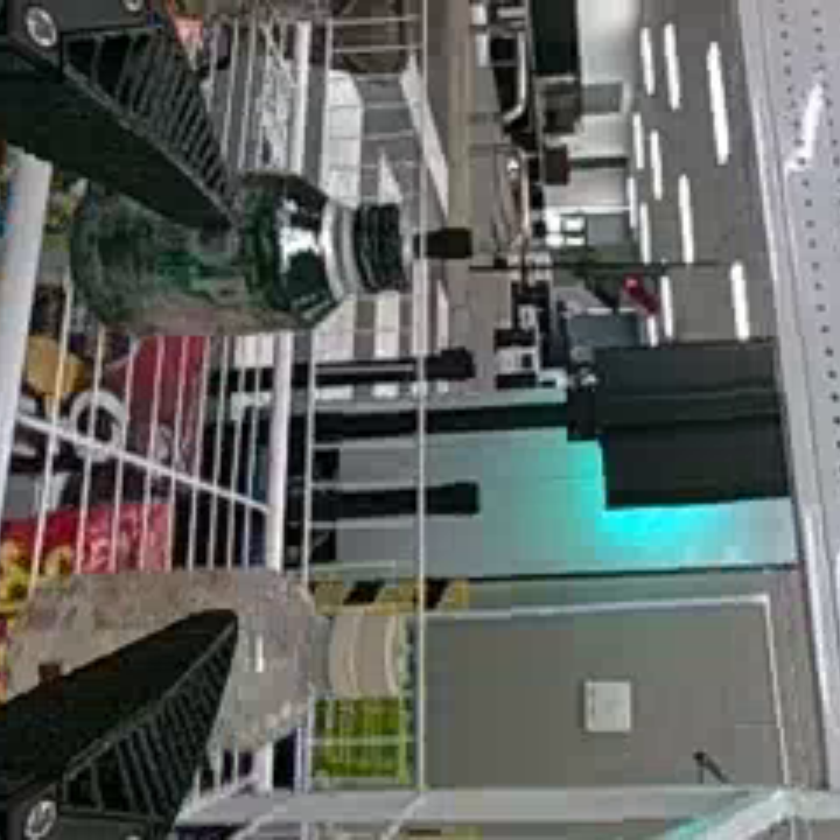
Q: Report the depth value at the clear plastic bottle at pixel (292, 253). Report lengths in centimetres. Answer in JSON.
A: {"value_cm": 29.6}
